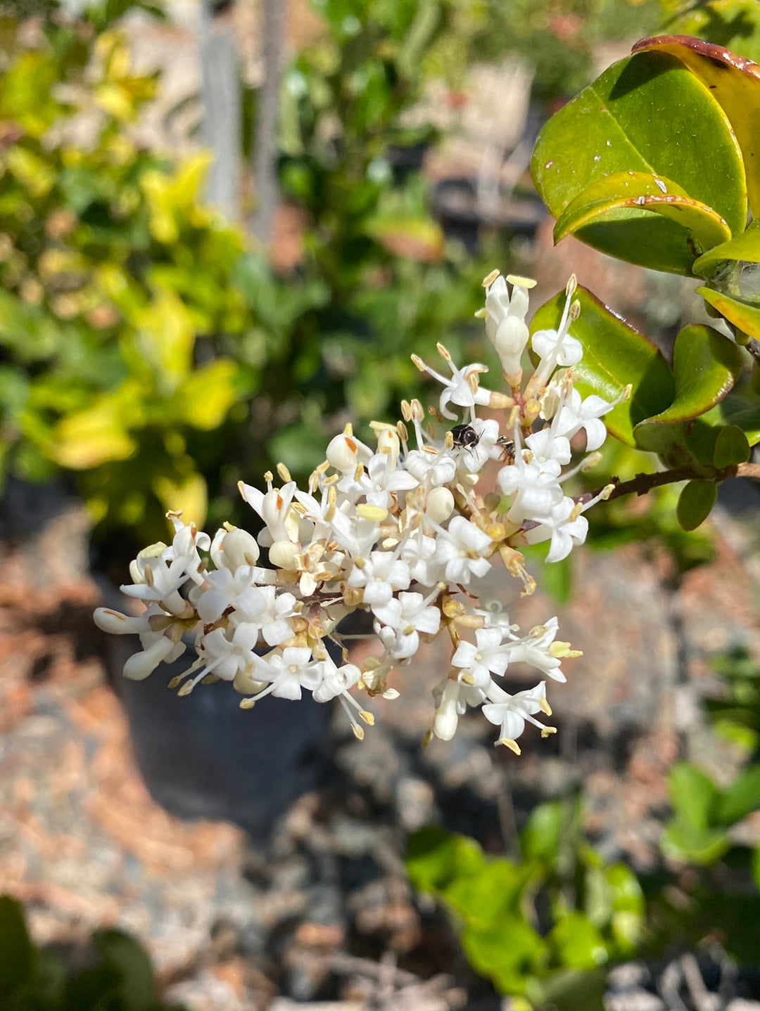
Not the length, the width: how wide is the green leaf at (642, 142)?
Approx. 1.4 in.
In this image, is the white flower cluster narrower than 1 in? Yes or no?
No.
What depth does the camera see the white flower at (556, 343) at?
Approx. 7.4 in.
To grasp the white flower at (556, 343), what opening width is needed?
Approx. 0.3 in.
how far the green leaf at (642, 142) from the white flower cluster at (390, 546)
Approx. 3.2 in.
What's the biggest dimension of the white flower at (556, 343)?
Approx. 0.8 in.
